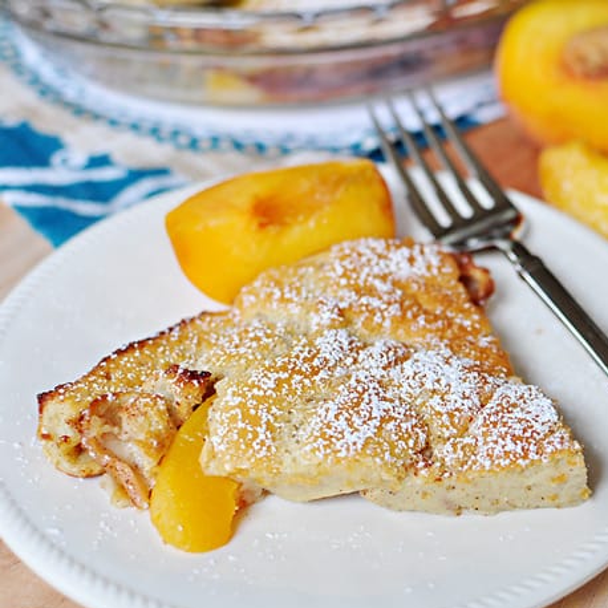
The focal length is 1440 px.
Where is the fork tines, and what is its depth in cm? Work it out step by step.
Position in the image: (432, 182)
Endpoints: (390, 97), (471, 219)
Apparent span = √((471 - 390)² + (219 - 97)²) = 146 px
Real span ≈ 4.3 cm
Distance from the camera = focal length · real span / apparent span = 1440 · 4.3 / 146 = 42.4 cm
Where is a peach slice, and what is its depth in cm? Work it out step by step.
Position in the image: (276, 221)
Endpoints: (175, 250), (385, 189)
Apparent span = √((385 - 175)² + (250 - 189)²) = 219 px
Real span ≈ 5.8 cm
Distance from the camera = focal length · real span / apparent span = 1440 · 5.8 / 219 = 38.1 cm
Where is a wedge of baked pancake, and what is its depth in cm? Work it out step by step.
Position in the image: (333, 390)
Endpoints: (43, 394), (552, 406)
Apparent span = √((552 - 43)² + (406 - 394)²) = 509 px
Real span ≈ 11.7 cm
Distance from the camera = focal length · real span / apparent span = 1440 · 11.7 / 509 = 33.1 cm
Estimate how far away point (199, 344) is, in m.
0.350
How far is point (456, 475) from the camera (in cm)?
32.0
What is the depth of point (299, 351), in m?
0.342
